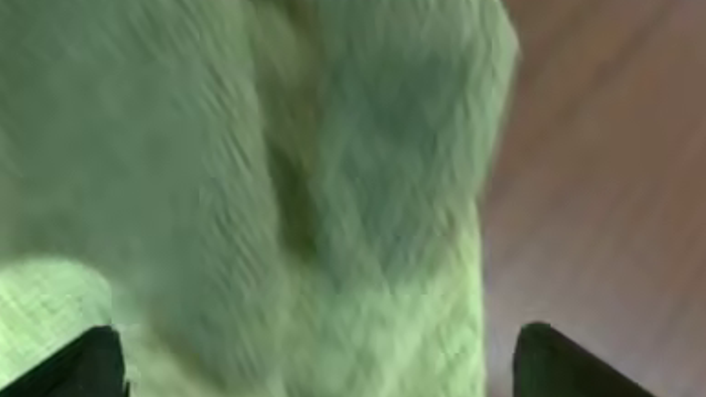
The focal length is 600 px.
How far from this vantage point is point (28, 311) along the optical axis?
106 mm

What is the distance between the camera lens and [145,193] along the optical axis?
0.326 feet

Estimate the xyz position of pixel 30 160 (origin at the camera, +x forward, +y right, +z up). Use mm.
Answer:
(96, -54, 6)

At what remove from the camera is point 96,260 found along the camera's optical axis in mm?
105

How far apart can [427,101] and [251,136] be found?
1.21 inches

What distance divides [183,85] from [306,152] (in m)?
0.026

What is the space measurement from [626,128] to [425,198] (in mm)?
80

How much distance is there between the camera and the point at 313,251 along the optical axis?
0.111 m

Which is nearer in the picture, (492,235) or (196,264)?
(196,264)

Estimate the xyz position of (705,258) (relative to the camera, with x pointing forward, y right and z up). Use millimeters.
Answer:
(176, 99, -17)

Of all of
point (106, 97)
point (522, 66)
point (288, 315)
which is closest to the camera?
point (106, 97)

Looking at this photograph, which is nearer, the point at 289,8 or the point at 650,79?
the point at 289,8

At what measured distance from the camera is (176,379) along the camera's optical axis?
0.113m

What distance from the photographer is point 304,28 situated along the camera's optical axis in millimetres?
99

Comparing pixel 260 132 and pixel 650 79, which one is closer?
pixel 260 132

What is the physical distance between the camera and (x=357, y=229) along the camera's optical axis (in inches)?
4.34

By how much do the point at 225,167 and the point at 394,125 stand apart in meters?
0.030

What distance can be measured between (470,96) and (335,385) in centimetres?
6.3

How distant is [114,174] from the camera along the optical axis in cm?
9.8

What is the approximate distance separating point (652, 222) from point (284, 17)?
0.123 metres

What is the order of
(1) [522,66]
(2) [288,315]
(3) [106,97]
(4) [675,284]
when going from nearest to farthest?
(3) [106,97] → (2) [288,315] → (1) [522,66] → (4) [675,284]

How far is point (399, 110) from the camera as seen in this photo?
10.3 cm

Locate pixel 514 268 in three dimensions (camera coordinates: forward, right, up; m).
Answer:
(0.164, 0.043, -0.018)
